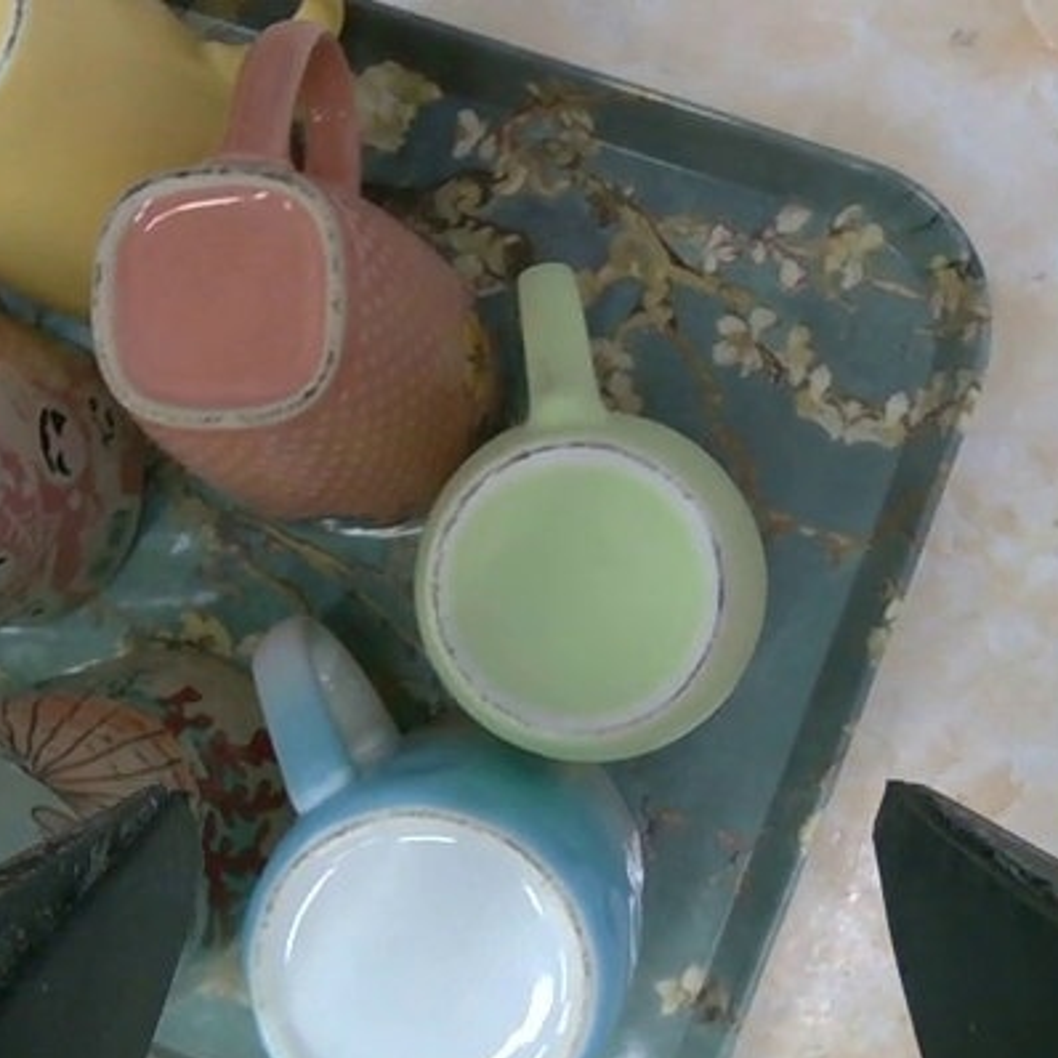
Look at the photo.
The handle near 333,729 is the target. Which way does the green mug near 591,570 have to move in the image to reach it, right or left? left
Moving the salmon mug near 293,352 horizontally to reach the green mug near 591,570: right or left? right
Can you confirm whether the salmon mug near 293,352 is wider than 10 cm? no
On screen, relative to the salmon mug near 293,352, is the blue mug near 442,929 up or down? down
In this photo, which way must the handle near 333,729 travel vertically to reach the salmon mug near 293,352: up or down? up
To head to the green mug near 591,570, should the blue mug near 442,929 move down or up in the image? up
